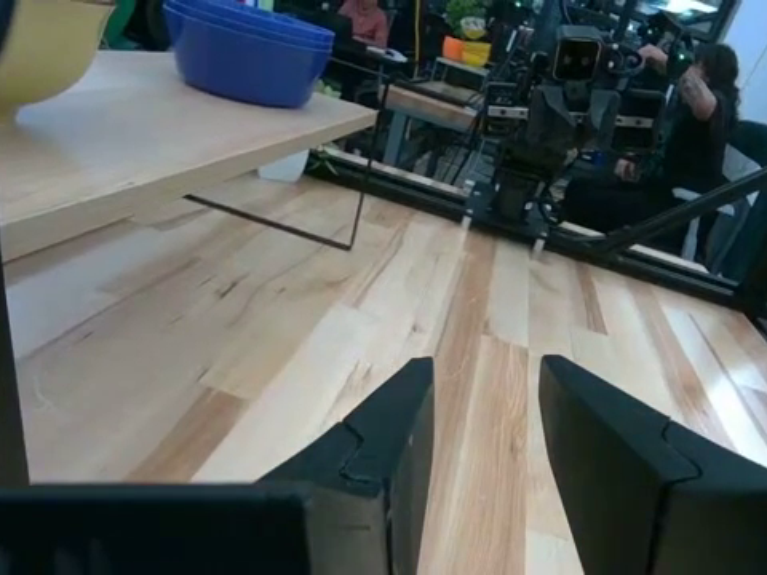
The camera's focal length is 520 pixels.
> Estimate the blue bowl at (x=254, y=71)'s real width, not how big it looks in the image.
Approximately 4.6cm.
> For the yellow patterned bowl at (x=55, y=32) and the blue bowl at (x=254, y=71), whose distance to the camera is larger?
The blue bowl.
